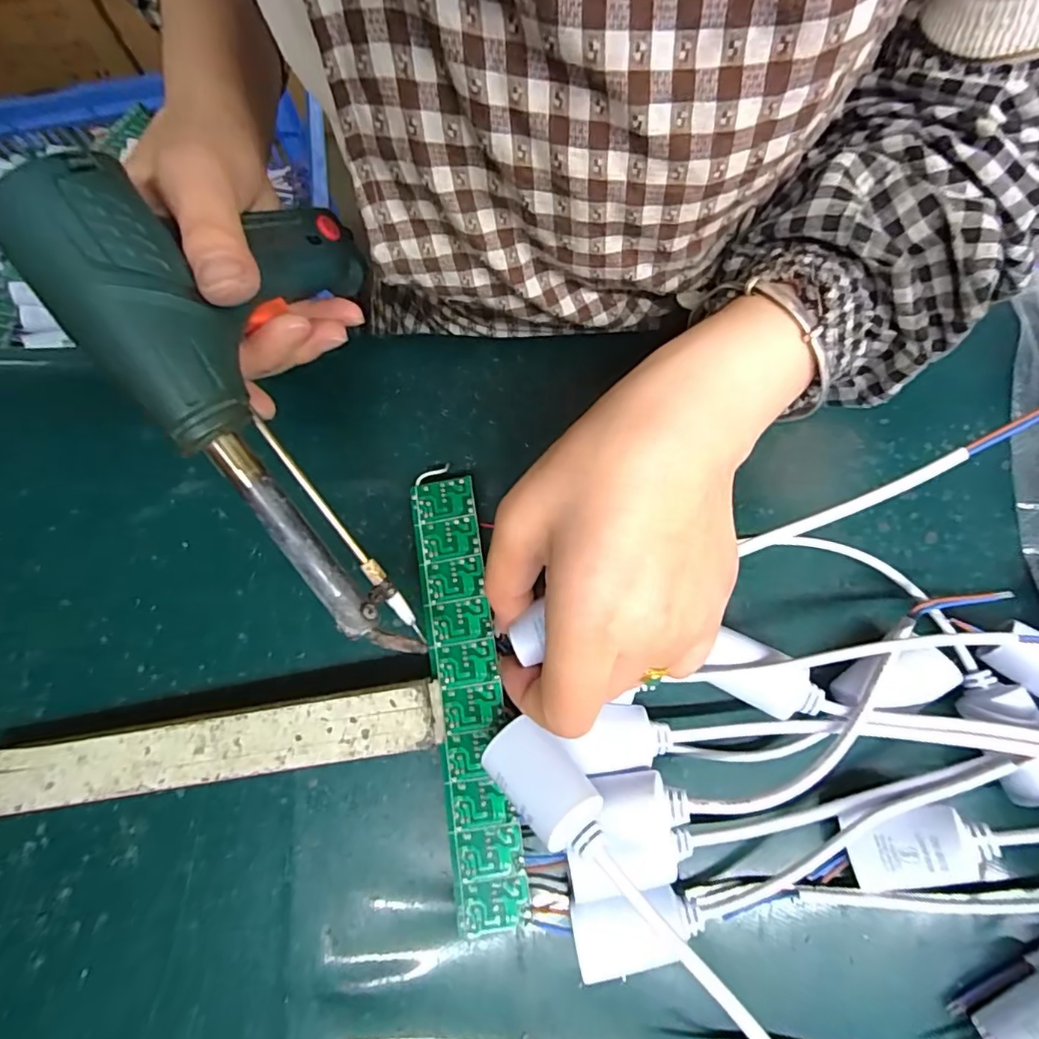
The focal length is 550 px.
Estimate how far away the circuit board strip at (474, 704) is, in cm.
24.5
